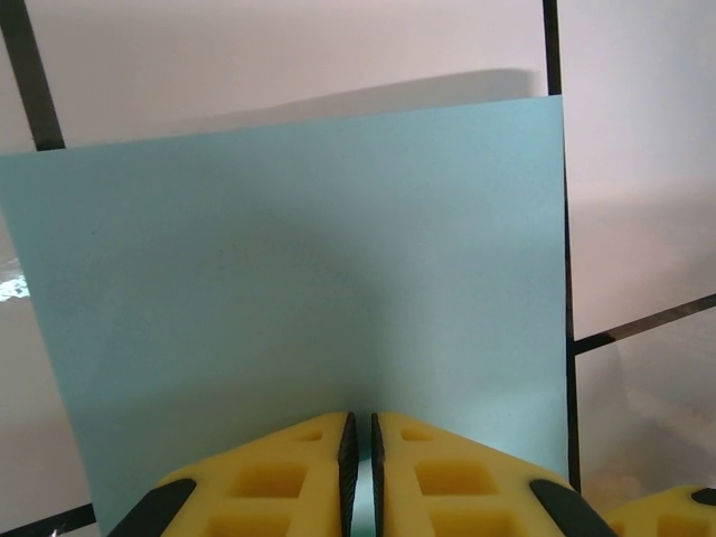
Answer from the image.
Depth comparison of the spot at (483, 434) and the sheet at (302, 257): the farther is the spot at (483, 434).
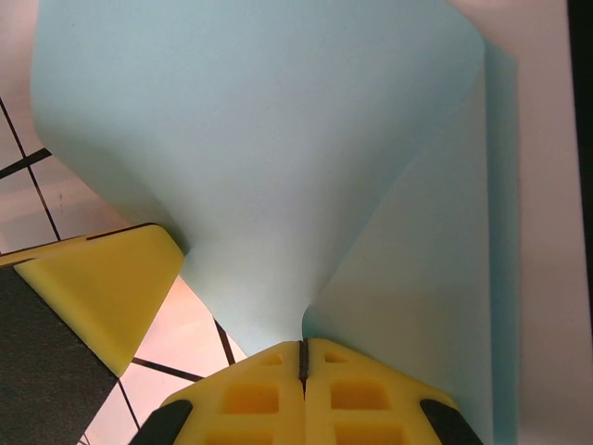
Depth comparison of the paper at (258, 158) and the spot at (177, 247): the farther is the spot at (177, 247).
